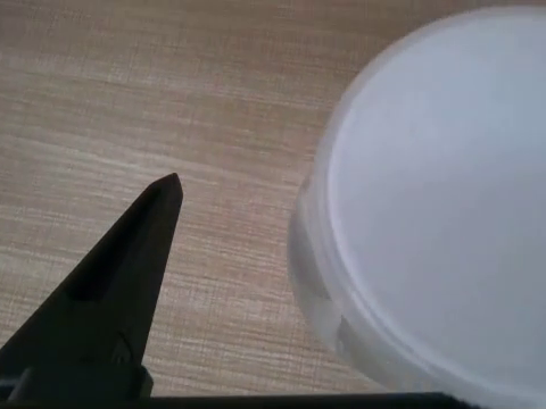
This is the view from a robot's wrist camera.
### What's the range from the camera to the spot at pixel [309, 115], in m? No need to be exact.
The depth is 0.27 metres.

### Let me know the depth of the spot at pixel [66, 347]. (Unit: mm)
The spot at pixel [66, 347] sits about 73 millimetres away.

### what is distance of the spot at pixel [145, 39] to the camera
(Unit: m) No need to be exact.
Somewhere near 0.29 metres.

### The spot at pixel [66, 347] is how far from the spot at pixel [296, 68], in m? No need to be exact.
About 0.26 metres.

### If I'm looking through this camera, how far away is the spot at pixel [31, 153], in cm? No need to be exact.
It's roughly 27 centimetres from the lens.

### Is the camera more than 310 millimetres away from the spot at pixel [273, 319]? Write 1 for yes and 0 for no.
0

